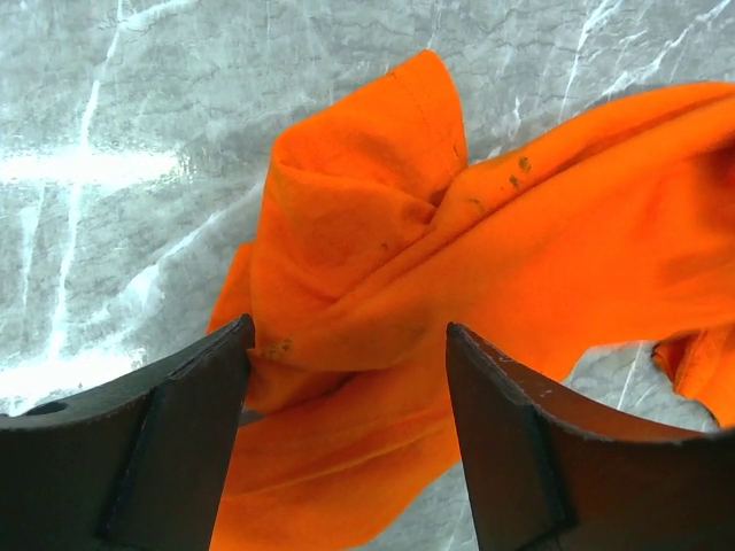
- From where this photo was taken, how far away is pixel (605, 325)?
- It's about 217 millimeters away.
- Depth estimate for the orange shirt at (380, 287), please.
- 160 millimeters or so.
- Camera distance of pixel (167, 177)?
- The depth is 167 millimeters.
- In this image, is pixel (232, 385) over 70 millimeters away from the camera?
- yes
- depth of pixel (496, 212)
- Pixel (496, 212) sits about 164 millimeters away.
- I want to know how far pixel (443, 57) is from the camera.
- About 194 millimeters.
- How much distance separates the camera from pixel (236, 241)?
- The depth is 178 millimeters.
